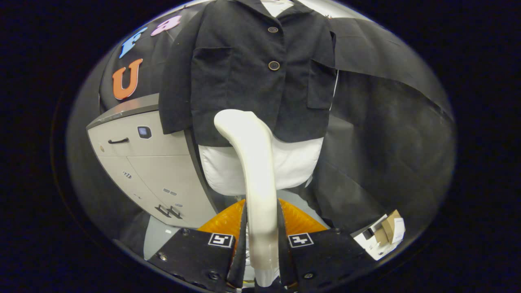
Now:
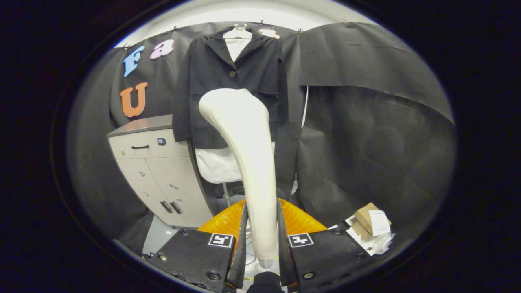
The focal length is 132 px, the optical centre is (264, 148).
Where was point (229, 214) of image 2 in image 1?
on the gripper
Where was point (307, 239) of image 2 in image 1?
on the gripper
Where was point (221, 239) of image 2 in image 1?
on the gripper
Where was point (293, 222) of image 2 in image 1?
on the gripper
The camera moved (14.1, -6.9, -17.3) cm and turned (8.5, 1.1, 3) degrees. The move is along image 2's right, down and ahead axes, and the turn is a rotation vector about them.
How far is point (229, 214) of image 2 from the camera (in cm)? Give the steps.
Match in image 1: it moves with the camera, so can't triangulate
Depth by eye: about 10.3 cm
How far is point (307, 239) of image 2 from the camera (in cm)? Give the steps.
Match in image 1: it moves with the camera, so can't triangulate
Depth by eye: about 6.0 cm
